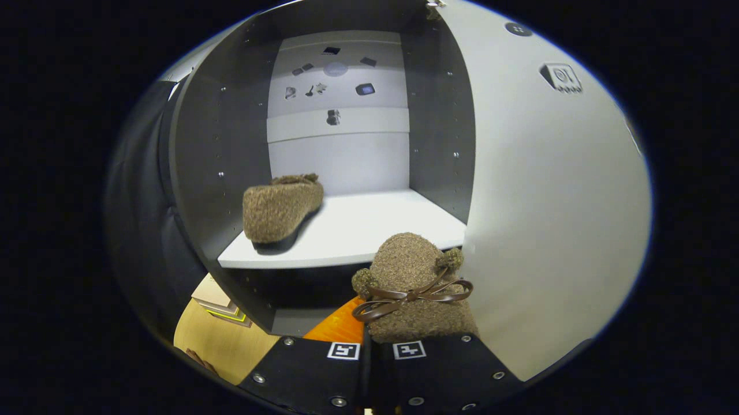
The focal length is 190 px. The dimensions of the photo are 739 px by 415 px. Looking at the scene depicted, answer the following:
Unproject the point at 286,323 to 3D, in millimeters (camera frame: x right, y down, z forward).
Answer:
(-158, 222, 258)

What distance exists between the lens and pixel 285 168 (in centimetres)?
40.3

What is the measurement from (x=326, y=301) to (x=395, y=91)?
0.562 m

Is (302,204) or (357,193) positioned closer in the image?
(302,204)

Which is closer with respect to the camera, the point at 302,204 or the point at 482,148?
the point at 482,148

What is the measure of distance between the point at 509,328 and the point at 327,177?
0.464 meters

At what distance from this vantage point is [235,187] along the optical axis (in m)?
0.244

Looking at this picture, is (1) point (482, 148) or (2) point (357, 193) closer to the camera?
(1) point (482, 148)

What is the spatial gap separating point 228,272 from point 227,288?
0.026 meters

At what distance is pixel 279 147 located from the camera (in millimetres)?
380

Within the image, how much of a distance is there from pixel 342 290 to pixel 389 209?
0.209 metres

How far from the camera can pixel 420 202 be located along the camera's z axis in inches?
14.52

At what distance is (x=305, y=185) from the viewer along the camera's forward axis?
0.815 feet

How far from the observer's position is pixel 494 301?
15.3cm

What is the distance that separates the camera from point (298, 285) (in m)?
0.359

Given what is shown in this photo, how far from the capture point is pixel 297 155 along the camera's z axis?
0.396 m

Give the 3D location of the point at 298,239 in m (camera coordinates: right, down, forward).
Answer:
(-0.102, 0.037, 0.237)
